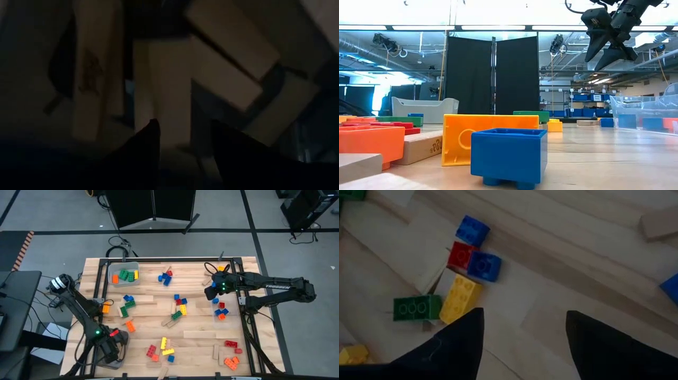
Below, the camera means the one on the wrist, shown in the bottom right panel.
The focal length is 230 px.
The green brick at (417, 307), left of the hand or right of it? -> Left
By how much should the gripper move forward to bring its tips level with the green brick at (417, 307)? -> ~6.5 in
